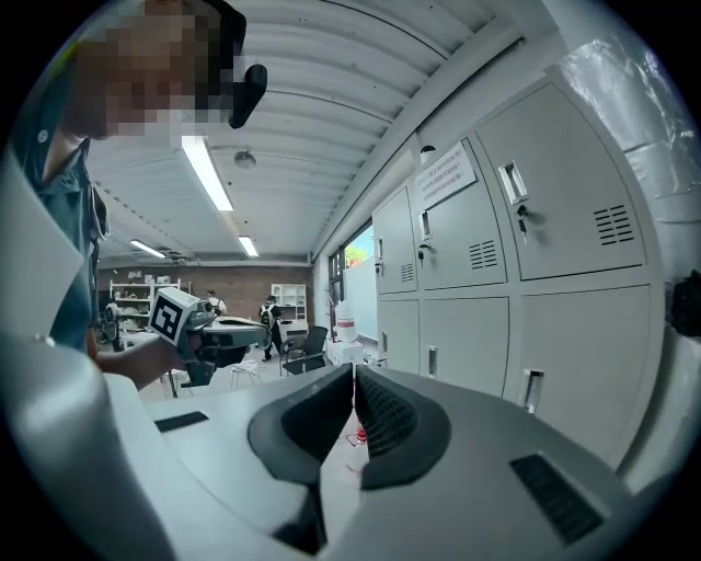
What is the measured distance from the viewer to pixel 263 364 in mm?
3344

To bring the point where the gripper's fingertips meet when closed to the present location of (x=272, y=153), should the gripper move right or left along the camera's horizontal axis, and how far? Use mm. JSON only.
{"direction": "left", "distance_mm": 882}

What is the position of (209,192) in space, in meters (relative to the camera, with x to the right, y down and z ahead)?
(-1.584, -1.002, 1.379)

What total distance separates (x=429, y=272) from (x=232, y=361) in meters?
0.58

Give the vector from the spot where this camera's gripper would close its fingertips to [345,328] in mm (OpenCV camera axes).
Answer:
(-64, 525, 1900)

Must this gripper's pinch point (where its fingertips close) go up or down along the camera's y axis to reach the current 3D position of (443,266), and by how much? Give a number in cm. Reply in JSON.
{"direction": "up", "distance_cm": 9.8}

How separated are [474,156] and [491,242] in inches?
10.00

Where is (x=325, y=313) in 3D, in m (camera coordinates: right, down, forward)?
(-0.704, 0.894, 4.495)

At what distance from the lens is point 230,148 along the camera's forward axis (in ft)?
4.09

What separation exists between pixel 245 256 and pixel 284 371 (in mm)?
3547

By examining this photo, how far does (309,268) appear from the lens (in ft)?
16.55

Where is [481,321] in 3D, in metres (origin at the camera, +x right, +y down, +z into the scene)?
(0.324, 0.100, 0.344)

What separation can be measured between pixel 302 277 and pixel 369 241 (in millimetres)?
2938

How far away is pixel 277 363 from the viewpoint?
3.48 m

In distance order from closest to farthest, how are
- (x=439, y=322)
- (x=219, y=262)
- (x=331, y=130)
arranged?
(x=439, y=322)
(x=331, y=130)
(x=219, y=262)

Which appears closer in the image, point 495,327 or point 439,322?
point 495,327

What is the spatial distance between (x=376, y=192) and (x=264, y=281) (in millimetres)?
4239

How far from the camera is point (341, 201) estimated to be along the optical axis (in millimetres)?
2558

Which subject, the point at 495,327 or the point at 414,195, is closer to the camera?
the point at 495,327

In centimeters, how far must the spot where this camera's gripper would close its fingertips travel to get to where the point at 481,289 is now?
41.3

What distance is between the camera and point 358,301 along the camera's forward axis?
3.00 meters

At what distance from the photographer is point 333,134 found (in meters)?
1.34

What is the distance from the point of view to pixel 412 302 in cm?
59.3

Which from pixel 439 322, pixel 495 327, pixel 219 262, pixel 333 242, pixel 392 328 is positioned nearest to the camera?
pixel 495 327

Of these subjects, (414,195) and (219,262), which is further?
(219,262)

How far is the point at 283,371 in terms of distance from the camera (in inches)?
117.91

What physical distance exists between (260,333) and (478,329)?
48.4 centimetres
